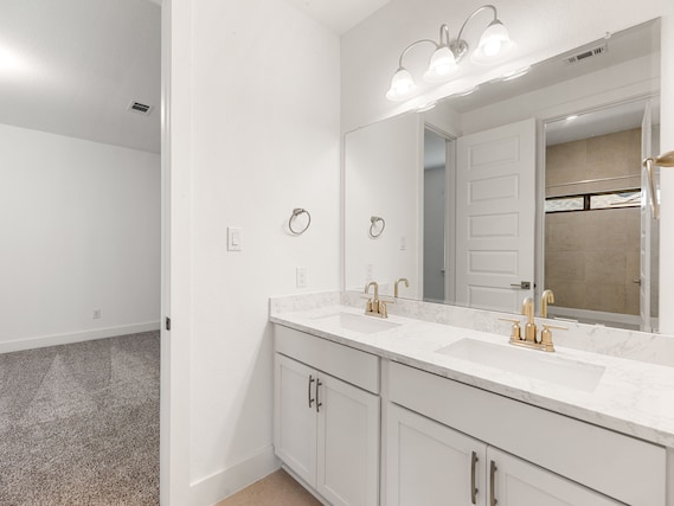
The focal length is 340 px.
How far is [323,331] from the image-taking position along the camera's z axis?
1507 millimetres

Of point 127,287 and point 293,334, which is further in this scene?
point 127,287

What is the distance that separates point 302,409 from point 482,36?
1825 mm

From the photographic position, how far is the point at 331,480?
148 centimetres

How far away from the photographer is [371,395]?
1326mm

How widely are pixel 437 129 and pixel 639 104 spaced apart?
0.76 meters

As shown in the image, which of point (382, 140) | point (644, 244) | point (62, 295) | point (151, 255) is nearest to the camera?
point (644, 244)

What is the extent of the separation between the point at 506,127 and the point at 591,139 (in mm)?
326

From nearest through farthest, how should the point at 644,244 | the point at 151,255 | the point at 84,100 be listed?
the point at 644,244, the point at 84,100, the point at 151,255

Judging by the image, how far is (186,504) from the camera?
58.9 inches

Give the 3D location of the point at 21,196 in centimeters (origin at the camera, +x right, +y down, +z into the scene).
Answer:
(-356, -64, 367)

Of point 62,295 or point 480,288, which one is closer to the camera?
point 480,288

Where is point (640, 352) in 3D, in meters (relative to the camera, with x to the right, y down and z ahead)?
(1.01, 0.33, 1.19)

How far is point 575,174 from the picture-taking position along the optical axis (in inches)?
55.2

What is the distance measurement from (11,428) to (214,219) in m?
2.06

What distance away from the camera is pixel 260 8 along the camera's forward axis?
1787mm

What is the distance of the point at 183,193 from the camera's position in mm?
1471

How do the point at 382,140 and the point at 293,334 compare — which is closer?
the point at 293,334

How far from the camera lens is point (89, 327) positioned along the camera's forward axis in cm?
416

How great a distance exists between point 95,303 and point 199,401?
3629 mm

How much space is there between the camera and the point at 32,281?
377 centimetres

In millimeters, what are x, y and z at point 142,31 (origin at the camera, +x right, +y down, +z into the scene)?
(-1219, -1386, 2076)

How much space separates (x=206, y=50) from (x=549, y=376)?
1962 millimetres
